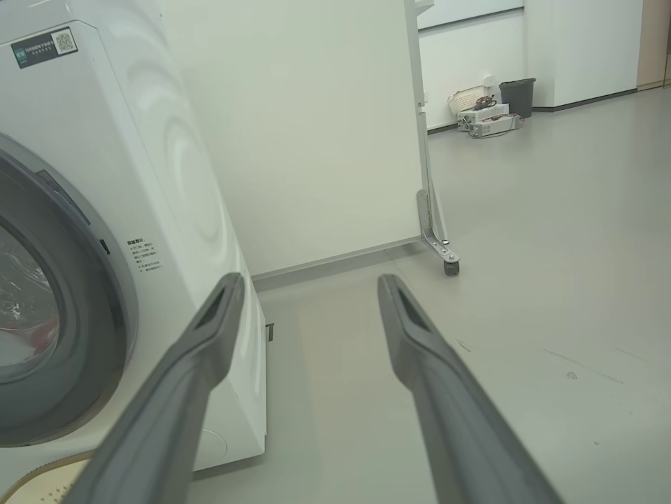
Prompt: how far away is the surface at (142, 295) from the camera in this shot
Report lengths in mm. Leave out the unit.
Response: 415

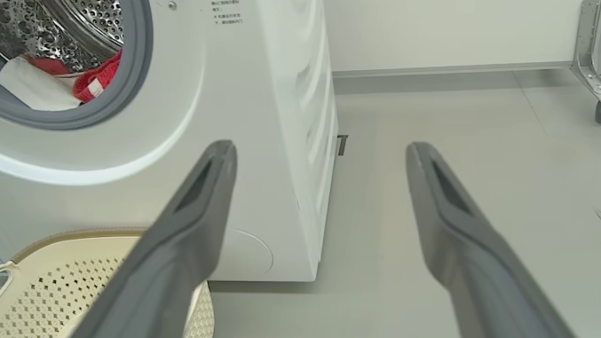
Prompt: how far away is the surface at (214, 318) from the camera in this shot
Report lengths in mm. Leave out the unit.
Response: 625

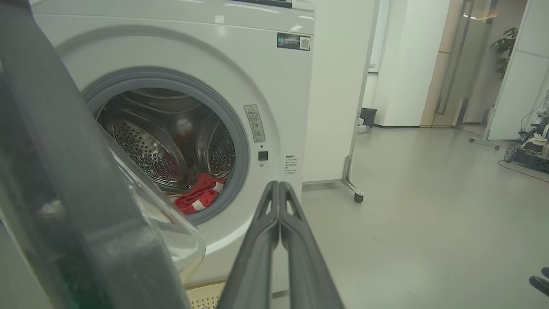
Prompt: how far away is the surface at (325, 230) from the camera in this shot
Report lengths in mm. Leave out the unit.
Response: 1009

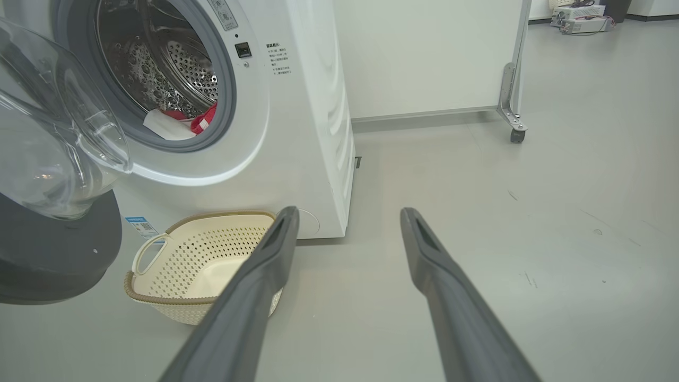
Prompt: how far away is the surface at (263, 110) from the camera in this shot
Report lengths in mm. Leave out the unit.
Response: 454

